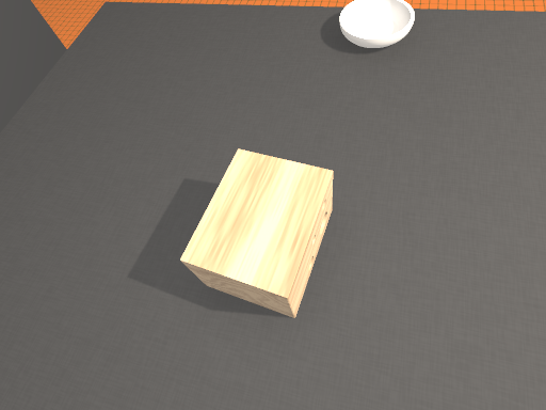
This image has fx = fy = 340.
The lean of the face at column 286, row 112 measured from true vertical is 90 deg.
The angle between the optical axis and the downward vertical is 31 deg.
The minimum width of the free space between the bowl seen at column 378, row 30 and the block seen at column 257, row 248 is 196 millimetres.
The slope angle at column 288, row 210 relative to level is 0 deg.
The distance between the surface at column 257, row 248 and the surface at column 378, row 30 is 314 millimetres.
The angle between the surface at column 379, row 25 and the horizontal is 0 deg.
